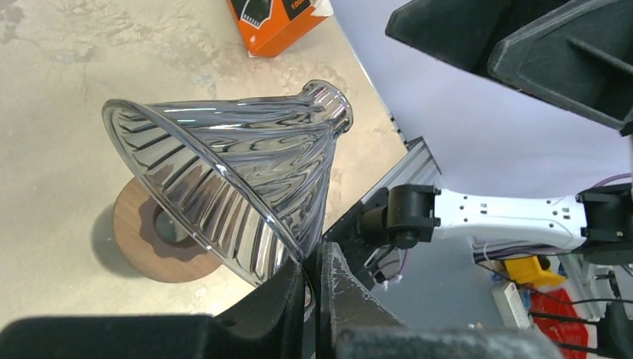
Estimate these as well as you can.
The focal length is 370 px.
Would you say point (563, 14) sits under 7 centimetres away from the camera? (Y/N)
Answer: N.
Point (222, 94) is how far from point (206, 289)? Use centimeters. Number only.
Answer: 26.9
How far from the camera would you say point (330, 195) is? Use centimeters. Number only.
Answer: 60.9
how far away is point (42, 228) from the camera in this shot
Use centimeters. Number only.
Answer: 36.5
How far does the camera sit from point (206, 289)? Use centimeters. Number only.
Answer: 44.3
